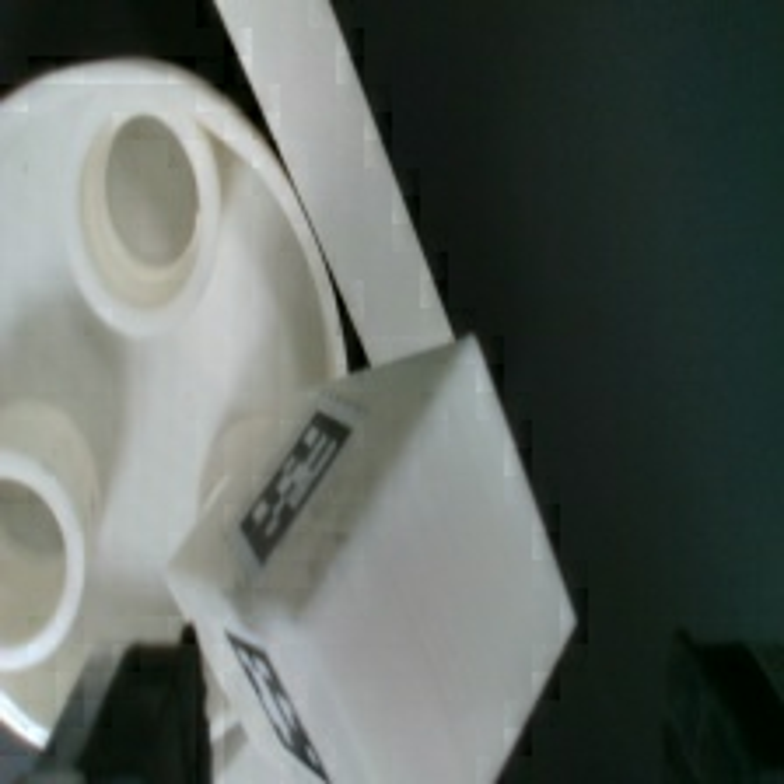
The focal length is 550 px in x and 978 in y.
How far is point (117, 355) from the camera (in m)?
0.147
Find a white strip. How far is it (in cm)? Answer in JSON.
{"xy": [323, 159], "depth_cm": 12.8}
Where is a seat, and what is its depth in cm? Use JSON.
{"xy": [89, 334], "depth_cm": 14.4}
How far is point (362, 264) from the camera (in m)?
0.135
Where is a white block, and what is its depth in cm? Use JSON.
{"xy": [404, 561], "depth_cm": 7.7}
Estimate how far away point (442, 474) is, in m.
0.079
